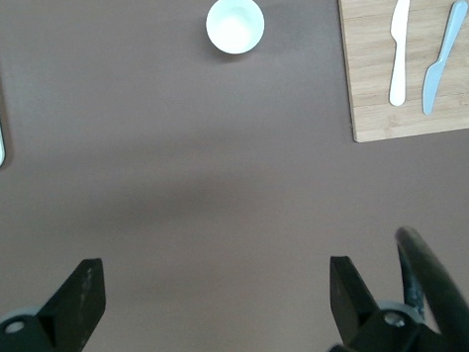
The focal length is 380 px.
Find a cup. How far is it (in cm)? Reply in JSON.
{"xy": [234, 18], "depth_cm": 56.2}
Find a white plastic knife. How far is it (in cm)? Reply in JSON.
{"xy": [401, 13], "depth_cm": 55.9}
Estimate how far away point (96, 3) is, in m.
0.583
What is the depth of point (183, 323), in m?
0.627
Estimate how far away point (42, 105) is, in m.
0.599
